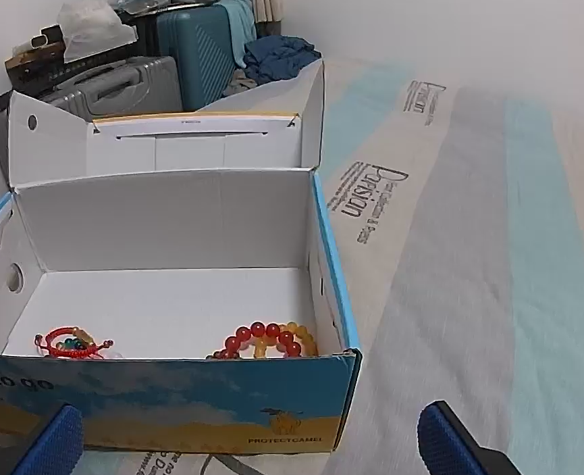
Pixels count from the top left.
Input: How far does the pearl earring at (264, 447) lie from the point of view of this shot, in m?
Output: can't see any pearl earring
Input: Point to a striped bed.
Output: (547, 271)
